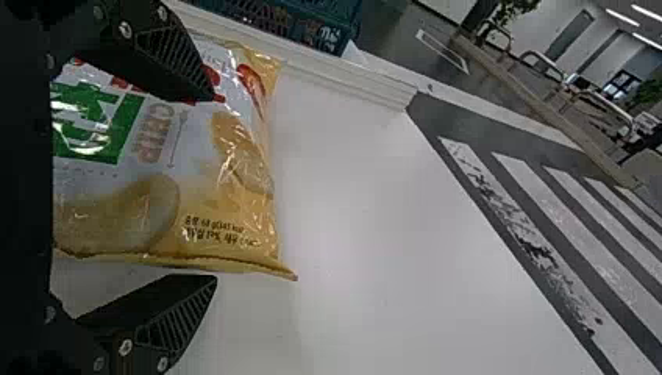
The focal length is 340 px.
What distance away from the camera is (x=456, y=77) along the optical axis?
488.8cm

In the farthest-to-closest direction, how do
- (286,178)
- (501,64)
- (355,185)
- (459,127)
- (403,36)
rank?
1. (501,64)
2. (403,36)
3. (459,127)
4. (355,185)
5. (286,178)

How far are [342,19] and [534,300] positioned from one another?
451mm

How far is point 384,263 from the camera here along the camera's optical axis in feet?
0.936

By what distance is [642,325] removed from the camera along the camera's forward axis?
6.875 ft

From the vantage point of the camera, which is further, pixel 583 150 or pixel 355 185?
pixel 583 150

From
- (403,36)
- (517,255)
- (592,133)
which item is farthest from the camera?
(592,133)

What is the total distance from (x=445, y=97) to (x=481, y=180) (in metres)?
1.549

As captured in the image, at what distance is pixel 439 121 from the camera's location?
10.092 ft

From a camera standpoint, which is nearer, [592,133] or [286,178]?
[286,178]

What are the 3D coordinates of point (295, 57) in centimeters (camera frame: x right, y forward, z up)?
(-5.5, 45.7, 17.4)

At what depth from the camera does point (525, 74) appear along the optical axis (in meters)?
7.668

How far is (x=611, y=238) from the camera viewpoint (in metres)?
3.018

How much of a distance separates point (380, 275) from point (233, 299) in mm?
120

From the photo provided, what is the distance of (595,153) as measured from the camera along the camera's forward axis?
17.371 feet

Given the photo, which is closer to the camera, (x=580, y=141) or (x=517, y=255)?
(x=517, y=255)

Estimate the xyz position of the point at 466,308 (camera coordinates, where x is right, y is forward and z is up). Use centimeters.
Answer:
(11.2, 29.2, -10.6)

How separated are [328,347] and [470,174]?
253.9 cm

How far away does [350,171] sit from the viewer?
36.3 cm

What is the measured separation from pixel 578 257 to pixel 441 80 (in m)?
2.669

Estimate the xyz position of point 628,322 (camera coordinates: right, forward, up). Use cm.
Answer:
(176.8, 203.8, -82.8)

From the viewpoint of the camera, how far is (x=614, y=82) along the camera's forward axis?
10559mm

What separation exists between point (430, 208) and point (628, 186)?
615.8cm
